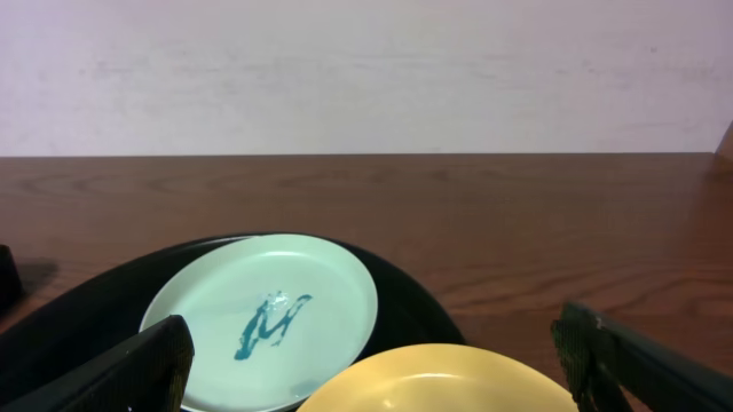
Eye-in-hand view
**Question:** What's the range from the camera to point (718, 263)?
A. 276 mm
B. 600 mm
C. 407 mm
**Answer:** C

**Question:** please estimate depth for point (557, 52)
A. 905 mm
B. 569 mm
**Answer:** B

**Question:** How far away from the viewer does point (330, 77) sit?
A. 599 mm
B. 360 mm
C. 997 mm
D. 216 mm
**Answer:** A

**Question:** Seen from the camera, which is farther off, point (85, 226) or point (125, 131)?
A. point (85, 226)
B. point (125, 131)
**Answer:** B

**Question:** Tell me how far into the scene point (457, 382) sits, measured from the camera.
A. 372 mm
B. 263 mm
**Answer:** B

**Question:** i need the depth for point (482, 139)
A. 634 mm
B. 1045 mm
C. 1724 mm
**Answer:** A

